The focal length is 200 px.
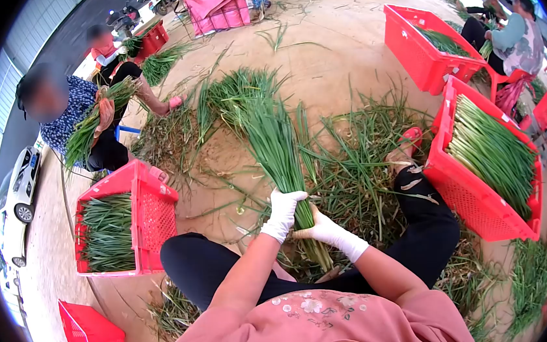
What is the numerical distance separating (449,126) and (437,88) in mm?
565

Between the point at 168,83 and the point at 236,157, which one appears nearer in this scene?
the point at 236,157

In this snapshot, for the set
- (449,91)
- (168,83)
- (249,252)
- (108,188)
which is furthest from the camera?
(168,83)

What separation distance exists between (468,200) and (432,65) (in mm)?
632

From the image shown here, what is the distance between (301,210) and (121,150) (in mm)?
803

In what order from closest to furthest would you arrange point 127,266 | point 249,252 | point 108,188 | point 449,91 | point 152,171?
point 249,252, point 449,91, point 127,266, point 108,188, point 152,171

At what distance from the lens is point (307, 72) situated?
1.018 metres

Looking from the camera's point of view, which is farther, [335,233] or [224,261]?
[224,261]

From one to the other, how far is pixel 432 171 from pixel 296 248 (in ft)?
1.778

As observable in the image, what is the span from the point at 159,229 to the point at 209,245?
1.245 feet

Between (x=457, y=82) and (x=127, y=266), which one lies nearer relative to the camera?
(x=457, y=82)

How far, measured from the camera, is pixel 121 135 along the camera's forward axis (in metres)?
1.300

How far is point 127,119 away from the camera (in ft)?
4.129

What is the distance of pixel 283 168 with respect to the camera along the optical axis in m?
0.488

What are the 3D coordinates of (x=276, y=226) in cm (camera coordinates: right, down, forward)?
(0.6, 11.9, 41.8)

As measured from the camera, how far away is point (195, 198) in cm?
85.9

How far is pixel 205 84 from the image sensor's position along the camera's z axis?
1163mm

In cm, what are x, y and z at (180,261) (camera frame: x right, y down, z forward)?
(-23.5, 22.4, 42.4)

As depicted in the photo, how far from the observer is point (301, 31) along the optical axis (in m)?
1.201

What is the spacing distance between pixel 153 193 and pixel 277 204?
57.0 cm

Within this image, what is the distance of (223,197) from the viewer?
82.1 cm

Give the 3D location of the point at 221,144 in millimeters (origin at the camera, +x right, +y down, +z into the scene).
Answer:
(-253, -126, 942)

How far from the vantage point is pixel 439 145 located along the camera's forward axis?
40.1 centimetres
